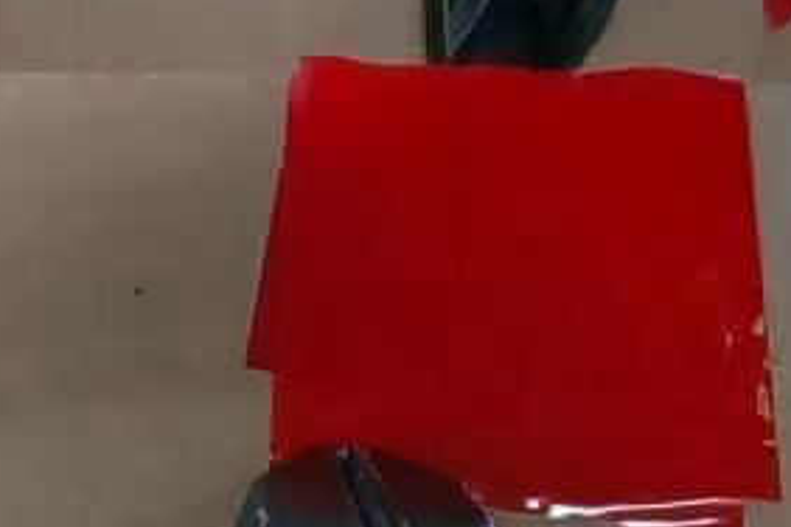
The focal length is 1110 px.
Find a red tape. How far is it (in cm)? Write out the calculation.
Pixel: (509, 290)
Edge pixels: (258, 287), (760, 304)
Size in pixels = √((760 - 258)² + (304 - 287)²) = 502 px
True size ≈ 4.8 cm
Depth = focal length · true size / size in pixels = 1110 · 4.8 / 502 = 10.6 cm
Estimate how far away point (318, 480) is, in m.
0.088
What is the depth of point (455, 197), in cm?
10.7
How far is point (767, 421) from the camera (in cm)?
10.2
